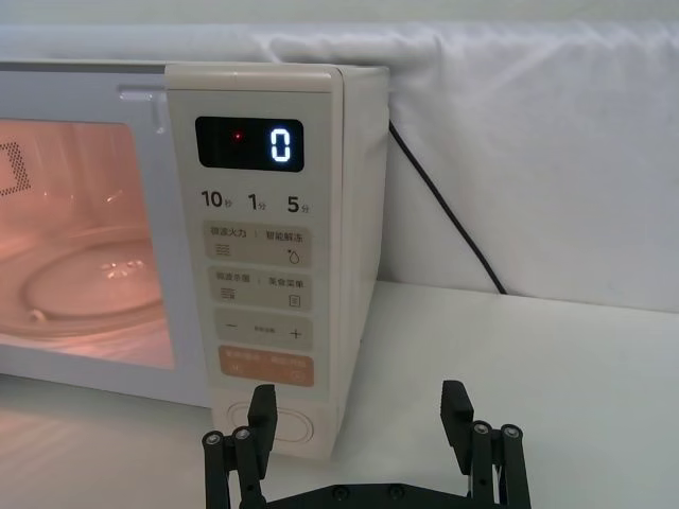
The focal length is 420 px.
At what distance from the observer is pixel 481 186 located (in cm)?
46.5

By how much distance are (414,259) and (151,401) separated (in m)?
0.33

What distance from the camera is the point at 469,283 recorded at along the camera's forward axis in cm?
52.6

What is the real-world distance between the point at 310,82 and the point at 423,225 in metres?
0.35

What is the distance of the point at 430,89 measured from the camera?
43.0 cm

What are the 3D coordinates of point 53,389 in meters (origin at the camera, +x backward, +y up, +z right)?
(-0.352, -0.113, -0.243)

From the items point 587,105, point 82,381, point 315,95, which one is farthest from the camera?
point 587,105

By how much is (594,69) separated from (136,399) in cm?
50.7

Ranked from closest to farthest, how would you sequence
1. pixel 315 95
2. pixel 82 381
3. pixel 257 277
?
pixel 315 95 → pixel 257 277 → pixel 82 381

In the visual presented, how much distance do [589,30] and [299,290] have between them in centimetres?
37.7

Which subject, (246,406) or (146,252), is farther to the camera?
(146,252)

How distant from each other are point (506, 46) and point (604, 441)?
14.08 inches

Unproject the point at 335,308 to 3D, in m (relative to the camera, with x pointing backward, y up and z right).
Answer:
(-0.228, -0.028, -0.002)

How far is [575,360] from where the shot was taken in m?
0.40

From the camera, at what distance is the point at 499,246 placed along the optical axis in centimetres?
49.3

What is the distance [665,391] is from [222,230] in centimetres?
40.3

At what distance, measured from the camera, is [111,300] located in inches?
15.07

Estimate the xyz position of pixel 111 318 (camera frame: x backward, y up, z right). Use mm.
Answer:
(-358, -53, -195)

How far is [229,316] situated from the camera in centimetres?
24.0

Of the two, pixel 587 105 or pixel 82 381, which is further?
pixel 587 105

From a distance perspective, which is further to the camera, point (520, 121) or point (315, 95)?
point (520, 121)

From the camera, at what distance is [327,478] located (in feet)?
0.94

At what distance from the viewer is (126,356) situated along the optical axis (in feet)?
1.05
